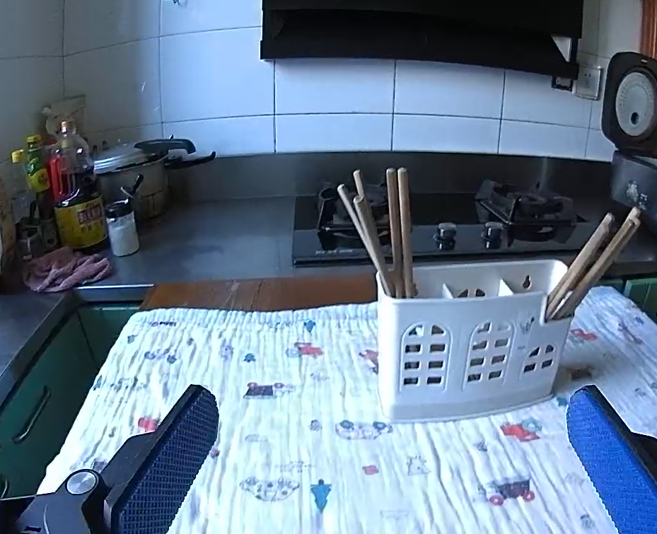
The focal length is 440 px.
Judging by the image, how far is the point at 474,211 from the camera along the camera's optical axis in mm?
1068

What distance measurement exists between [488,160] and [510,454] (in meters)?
1.015

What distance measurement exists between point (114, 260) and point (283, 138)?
1.883ft

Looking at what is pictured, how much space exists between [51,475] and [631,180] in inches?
51.20

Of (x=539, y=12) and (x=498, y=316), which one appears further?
(x=539, y=12)

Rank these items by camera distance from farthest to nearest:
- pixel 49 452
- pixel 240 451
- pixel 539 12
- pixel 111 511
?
pixel 539 12 → pixel 49 452 → pixel 240 451 → pixel 111 511

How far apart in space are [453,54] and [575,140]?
51.2cm

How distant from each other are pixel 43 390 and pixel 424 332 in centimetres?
64.0

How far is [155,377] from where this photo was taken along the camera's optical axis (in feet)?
1.594

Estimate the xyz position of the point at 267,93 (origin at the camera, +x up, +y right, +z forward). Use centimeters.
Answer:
(46.8, -17.5, 111.3)

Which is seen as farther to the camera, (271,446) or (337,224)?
(337,224)

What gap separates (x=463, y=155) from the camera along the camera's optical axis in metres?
1.183

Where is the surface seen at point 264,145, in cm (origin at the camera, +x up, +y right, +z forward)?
(33.5, -18.4, 117.5)

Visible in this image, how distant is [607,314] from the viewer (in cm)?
55.9

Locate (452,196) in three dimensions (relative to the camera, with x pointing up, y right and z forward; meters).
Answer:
(0.199, 0.346, 1.187)

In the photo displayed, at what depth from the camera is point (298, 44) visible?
100.7 cm

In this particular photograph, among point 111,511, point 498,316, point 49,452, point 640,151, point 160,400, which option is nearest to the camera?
point 111,511

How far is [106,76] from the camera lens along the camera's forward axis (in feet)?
3.457

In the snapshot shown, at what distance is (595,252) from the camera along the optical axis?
308 mm

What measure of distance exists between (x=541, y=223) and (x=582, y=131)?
1.610ft

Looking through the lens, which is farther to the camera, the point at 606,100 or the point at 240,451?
the point at 606,100

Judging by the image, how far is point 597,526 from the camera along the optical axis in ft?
0.857

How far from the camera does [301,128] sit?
1.161 meters
